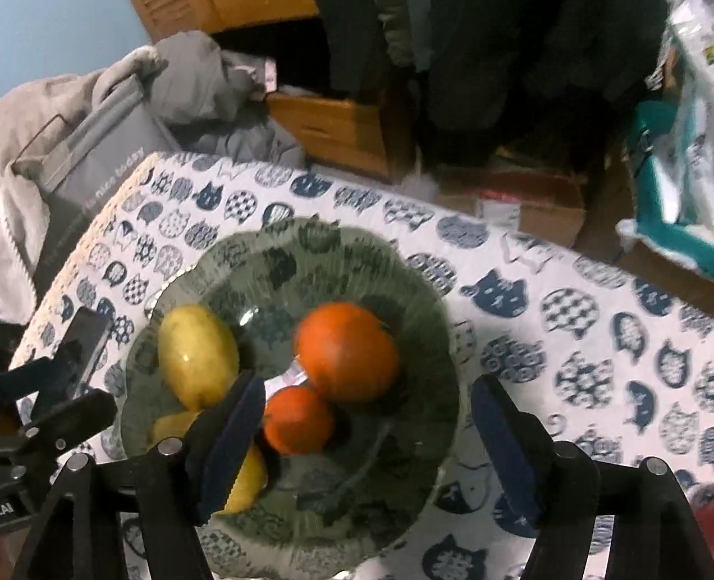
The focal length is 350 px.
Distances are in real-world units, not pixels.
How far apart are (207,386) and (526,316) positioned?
220mm

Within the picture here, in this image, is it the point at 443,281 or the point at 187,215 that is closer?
the point at 443,281

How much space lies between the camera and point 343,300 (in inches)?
10.39

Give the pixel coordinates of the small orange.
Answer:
[297, 419]

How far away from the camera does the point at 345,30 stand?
1.305 feet

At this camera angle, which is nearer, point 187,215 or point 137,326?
point 137,326

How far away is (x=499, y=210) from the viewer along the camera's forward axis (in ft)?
1.750

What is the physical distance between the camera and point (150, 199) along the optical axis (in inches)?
14.69

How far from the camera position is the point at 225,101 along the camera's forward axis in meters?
0.605

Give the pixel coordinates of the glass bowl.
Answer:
[426, 320]

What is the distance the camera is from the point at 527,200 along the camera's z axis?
0.560 meters

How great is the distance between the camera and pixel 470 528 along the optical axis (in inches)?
6.11

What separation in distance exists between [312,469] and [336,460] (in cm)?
1.8

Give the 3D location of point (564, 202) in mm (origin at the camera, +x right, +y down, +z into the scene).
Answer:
(366, -155, 519)

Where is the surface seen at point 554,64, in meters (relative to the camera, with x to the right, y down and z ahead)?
(0.262, -0.302, 0.334)

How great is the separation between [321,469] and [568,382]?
0.554 ft

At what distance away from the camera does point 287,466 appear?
8.45 inches

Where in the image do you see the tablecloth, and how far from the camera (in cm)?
(606, 377), 17.0 cm

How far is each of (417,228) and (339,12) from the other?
37.3cm

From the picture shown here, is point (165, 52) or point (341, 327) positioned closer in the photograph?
point (341, 327)
